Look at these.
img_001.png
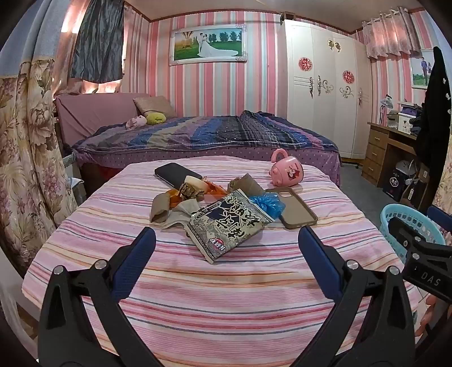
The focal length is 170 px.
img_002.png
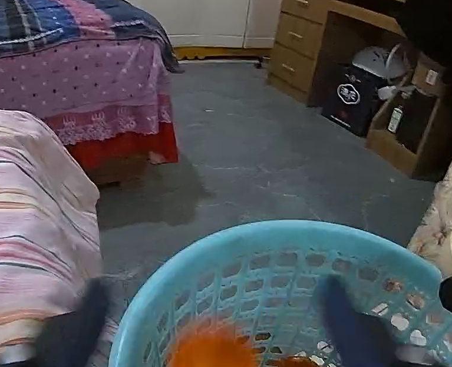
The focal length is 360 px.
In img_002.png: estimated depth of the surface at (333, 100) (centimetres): 182.1
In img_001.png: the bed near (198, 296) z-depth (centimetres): 17.9
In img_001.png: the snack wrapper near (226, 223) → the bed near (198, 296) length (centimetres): 12.0
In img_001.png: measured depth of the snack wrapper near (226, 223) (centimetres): 26.4
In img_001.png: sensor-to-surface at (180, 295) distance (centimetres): 17.8
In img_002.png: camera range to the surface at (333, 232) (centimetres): 26.9
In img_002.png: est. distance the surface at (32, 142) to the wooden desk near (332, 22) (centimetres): 173.2
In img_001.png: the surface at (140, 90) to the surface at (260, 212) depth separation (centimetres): 221.0
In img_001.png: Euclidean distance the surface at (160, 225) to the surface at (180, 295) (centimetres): 15.7
